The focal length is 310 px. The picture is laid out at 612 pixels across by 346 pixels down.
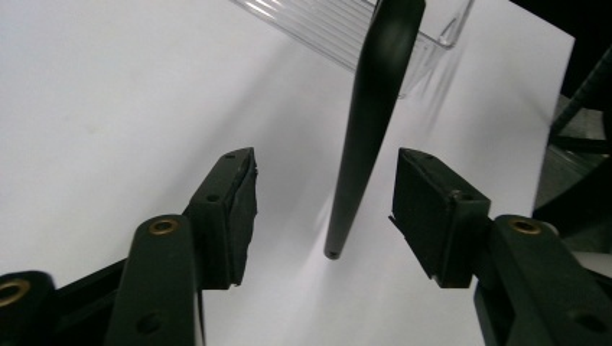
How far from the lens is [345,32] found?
32.4 cm

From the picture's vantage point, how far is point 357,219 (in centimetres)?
25.6

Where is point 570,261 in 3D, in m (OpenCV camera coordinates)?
(0.052, 0.017, 0.061)

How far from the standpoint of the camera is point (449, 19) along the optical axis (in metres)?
0.364

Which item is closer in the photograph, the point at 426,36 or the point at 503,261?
the point at 503,261

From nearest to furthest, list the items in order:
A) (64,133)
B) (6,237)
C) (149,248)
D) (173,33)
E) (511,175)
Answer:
(149,248) → (6,237) → (64,133) → (173,33) → (511,175)

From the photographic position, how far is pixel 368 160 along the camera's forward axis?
0.324 ft

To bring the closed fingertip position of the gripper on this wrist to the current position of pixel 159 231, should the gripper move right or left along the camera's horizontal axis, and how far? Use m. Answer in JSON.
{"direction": "left", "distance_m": 0.043}

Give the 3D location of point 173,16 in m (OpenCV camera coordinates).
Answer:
(-0.122, -0.146, 0.288)

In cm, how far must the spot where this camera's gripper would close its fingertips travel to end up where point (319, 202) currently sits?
14.4

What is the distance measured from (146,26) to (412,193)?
288mm

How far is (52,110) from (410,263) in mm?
302

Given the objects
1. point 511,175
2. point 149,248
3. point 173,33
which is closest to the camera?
point 149,248

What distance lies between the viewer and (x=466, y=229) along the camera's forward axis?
0.256ft

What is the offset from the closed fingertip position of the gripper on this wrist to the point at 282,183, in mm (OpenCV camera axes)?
(-29, 6, 142)

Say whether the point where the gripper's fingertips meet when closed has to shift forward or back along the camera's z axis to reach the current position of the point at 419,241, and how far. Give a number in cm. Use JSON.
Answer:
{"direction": "back", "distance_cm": 1.8}

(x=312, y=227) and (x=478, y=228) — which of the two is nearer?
(x=478, y=228)

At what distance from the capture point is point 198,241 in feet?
0.260

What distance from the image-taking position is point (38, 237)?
204mm

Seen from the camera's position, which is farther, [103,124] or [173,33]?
[173,33]

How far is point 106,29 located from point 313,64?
0.606 feet

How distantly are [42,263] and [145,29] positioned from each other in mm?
203

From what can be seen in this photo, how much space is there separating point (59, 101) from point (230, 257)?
0.244 meters

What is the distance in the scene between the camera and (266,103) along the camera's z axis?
10.89 inches

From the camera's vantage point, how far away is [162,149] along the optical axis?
0.242 m

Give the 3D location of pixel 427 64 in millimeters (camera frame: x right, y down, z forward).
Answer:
(106, -96, 273)

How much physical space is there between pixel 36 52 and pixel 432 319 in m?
0.375
